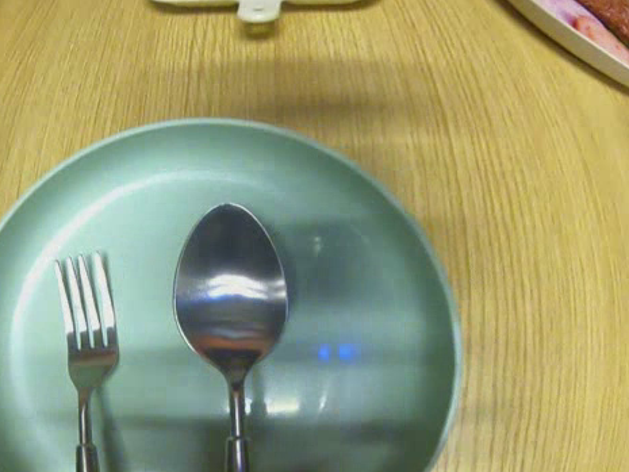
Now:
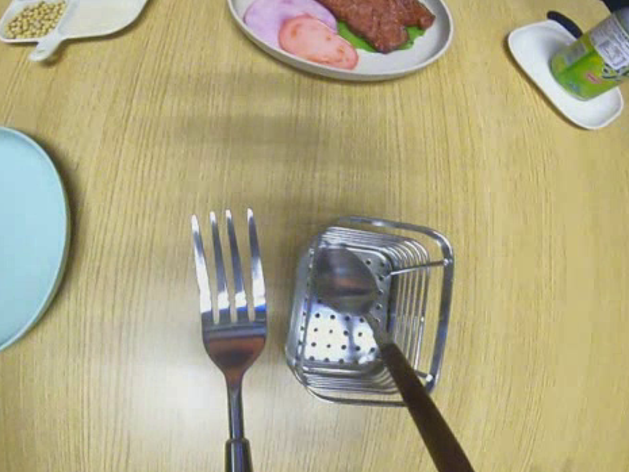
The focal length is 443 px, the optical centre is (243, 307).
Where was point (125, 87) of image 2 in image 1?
[417, 77]
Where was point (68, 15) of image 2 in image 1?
out of view
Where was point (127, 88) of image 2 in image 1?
[423, 80]
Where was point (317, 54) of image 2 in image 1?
[621, 65]
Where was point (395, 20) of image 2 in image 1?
out of view
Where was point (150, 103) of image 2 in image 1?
[471, 106]
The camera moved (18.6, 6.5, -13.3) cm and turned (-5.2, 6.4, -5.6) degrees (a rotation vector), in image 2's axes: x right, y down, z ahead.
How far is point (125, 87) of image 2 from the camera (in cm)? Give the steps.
Match in image 1: (417, 77)
Lens distortion: too large to triangulate
Depth by eye ≈ 32.4 cm
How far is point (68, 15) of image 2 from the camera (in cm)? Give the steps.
Match in image 1: out of view, so can't triangulate
Depth by eye ≈ 31.3 cm
